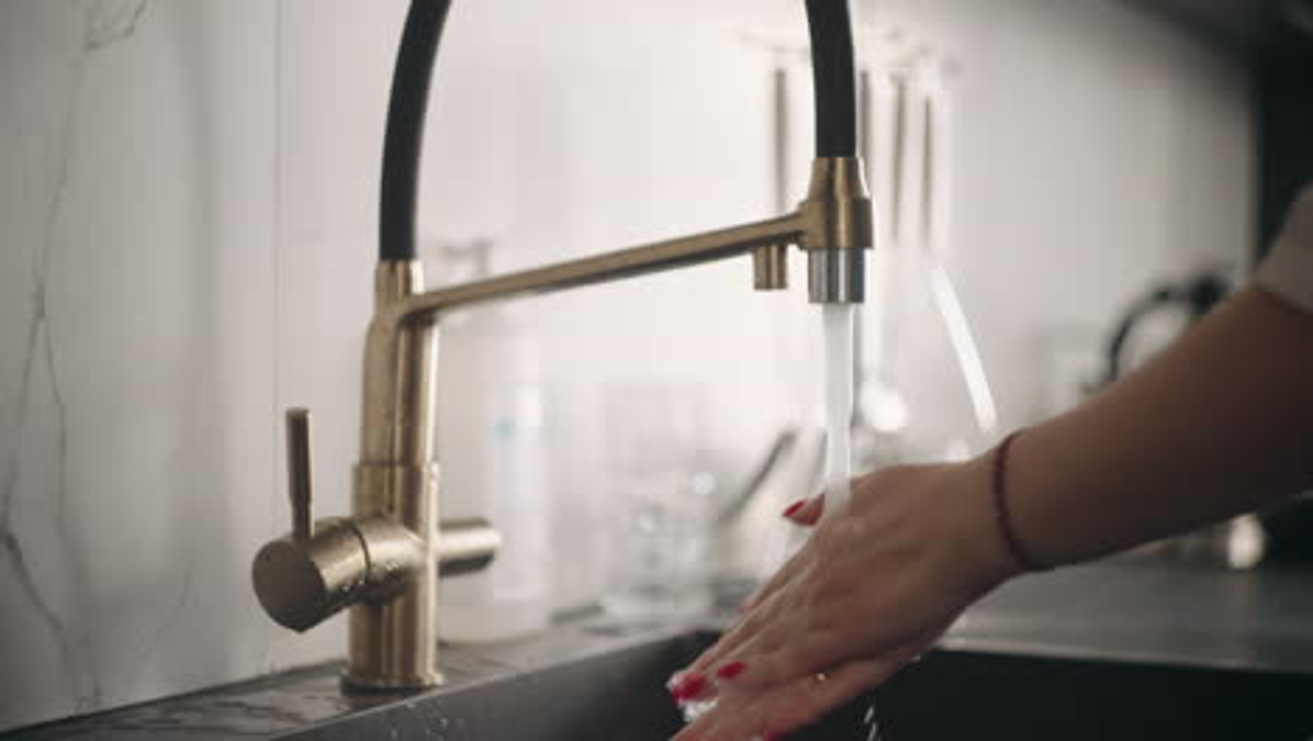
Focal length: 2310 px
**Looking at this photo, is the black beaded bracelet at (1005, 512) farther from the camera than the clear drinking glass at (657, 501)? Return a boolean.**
false

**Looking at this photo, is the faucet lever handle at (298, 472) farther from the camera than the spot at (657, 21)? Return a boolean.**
false

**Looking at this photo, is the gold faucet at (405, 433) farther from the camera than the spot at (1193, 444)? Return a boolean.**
true

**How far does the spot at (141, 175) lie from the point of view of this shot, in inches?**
Estimated at 43.3 inches.

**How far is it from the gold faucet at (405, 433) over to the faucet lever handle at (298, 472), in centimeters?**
They're about 8.0 centimeters apart.

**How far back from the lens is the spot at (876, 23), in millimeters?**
About 1795 millimeters.

